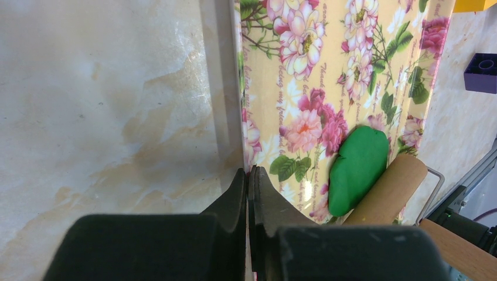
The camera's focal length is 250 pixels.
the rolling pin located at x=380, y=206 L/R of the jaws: Right
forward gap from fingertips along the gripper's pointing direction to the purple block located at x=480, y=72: 7.3 in
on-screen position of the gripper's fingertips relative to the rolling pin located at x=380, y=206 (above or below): Above
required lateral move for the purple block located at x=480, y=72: Right
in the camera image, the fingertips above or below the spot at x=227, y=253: Above
